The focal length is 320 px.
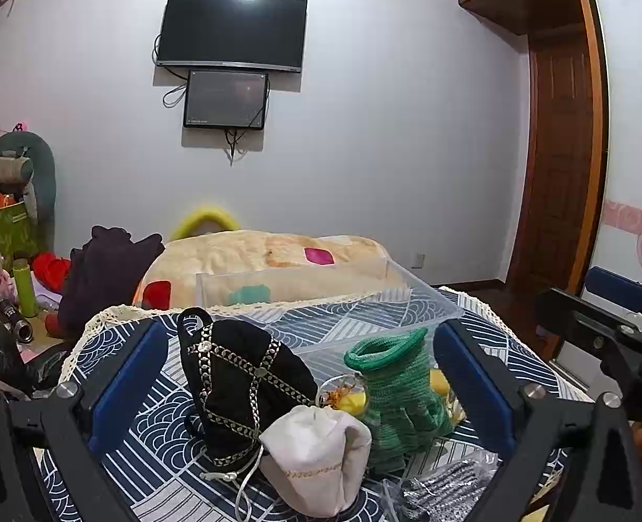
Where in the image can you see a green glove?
[395, 394]

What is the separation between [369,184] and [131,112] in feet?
4.432

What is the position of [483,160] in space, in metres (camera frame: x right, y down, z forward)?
(1.127, -0.664, 1.932)

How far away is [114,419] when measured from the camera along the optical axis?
0.210ft

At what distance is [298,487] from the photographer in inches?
6.12

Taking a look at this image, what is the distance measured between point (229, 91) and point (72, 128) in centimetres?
87.8

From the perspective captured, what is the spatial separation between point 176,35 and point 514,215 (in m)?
2.525

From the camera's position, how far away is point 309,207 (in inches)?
67.42

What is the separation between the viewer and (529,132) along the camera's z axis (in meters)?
1.893

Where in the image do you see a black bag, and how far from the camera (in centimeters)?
(238, 384), 19.9 centimeters

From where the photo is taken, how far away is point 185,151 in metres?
1.427

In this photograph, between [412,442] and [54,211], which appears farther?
[54,211]

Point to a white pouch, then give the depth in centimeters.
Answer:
[317, 457], 16.5 centimeters

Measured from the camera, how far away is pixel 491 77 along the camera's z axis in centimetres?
174.5

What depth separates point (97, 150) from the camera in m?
1.277

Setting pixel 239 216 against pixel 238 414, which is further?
pixel 239 216

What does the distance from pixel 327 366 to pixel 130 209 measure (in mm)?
1574

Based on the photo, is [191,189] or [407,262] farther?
[407,262]

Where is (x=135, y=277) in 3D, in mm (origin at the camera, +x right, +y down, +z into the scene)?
(-458, 49, 705)

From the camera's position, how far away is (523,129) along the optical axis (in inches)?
76.17

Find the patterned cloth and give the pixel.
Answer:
(176,509)
